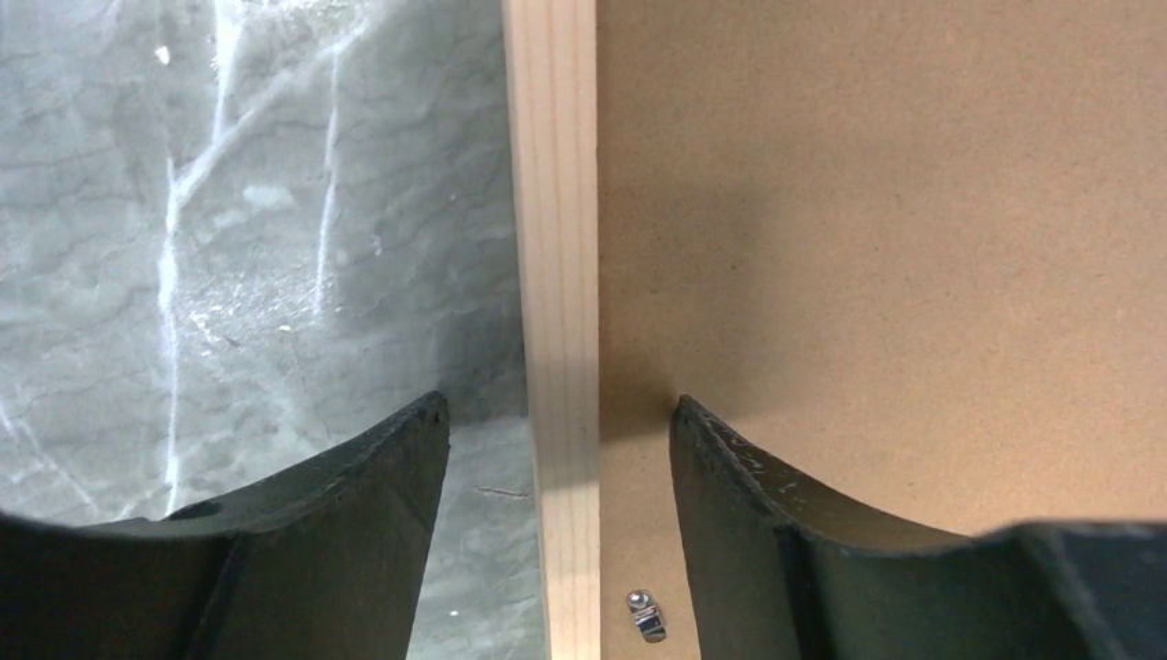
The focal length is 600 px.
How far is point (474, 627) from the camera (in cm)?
19.3
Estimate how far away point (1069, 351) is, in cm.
16.8
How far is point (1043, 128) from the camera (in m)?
0.139
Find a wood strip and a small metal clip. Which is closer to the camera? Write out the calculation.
Wood strip: at (548, 26), depth ≈ 10.7 cm
Small metal clip: at (641, 605), depth ≈ 18.8 cm
Comparison: 10.7 < 18.8
Closer to the camera: wood strip
